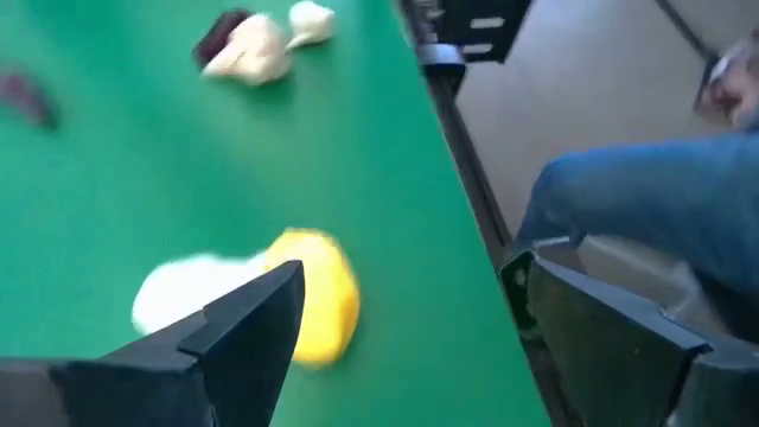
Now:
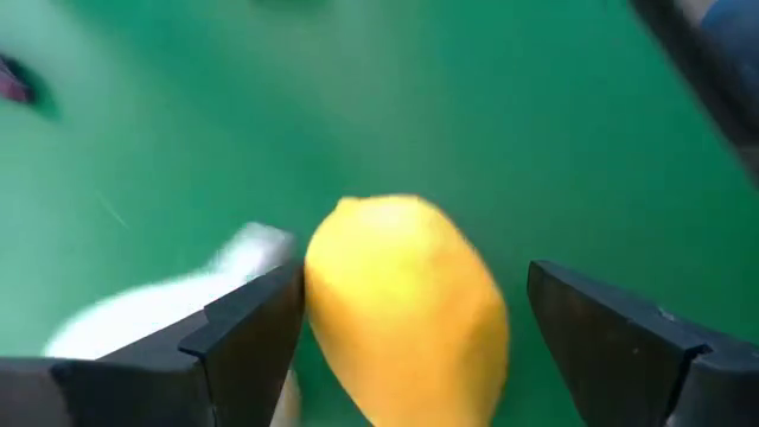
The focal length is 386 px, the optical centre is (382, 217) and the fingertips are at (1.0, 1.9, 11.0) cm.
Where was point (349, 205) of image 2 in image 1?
[290, 233]
